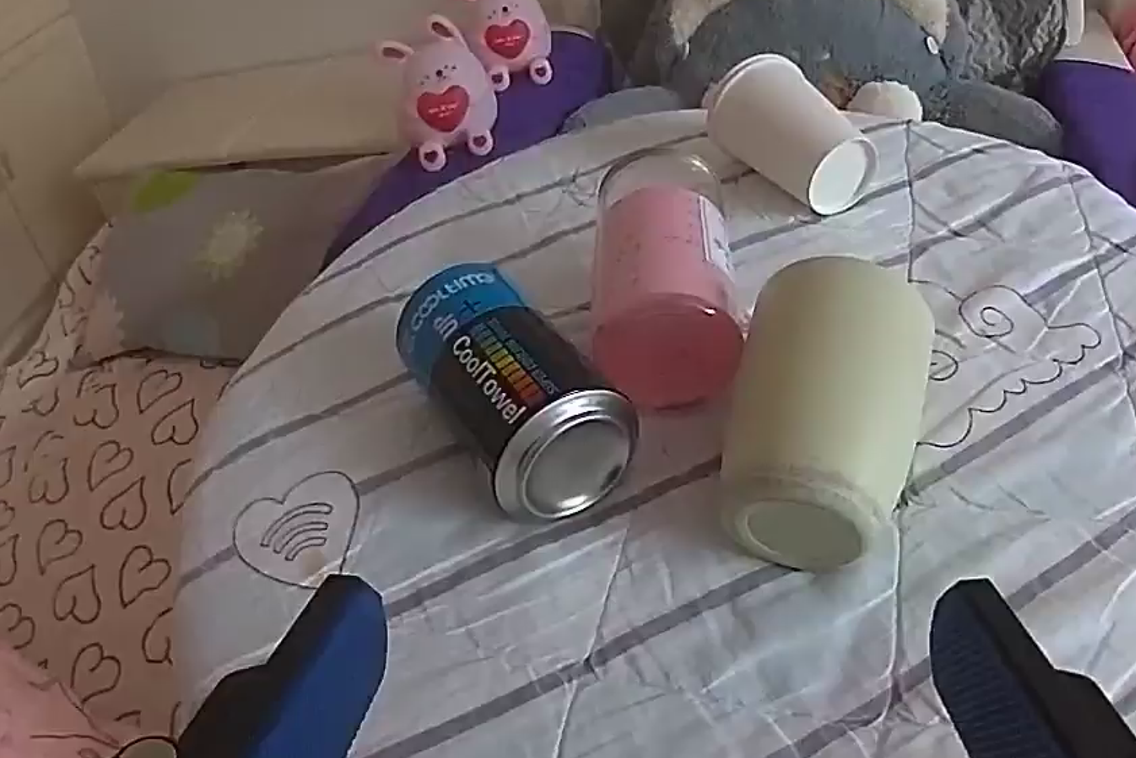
The vertical direction in the picture that takes the pink cup near column 666, row 304 to the white cup near column 771, row 115 is up.
the way the white cup near column 771, row 115 has to move sideways to be horizontally centred in the shot: left.
